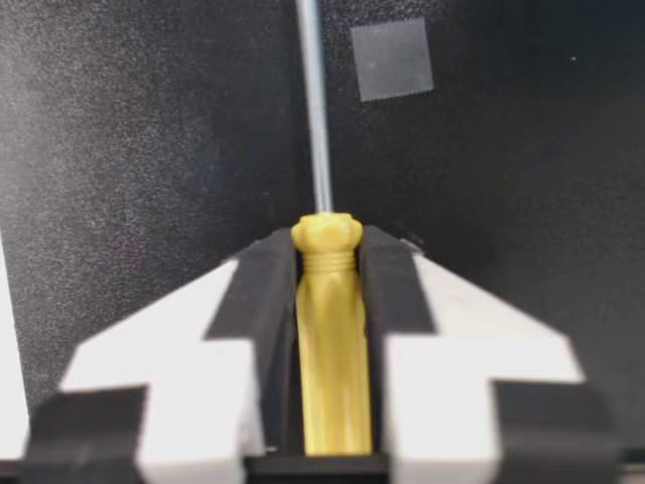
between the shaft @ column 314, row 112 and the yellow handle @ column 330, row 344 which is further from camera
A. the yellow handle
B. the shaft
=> B.
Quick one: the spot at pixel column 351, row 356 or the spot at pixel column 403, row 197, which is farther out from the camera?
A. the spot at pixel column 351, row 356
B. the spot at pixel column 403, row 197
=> B.
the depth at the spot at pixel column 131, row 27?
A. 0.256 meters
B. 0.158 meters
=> B.
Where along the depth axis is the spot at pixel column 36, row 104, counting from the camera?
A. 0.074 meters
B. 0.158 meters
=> B.
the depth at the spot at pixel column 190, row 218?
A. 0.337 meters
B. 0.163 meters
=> B.
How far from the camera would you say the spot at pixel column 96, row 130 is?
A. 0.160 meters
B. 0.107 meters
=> A.
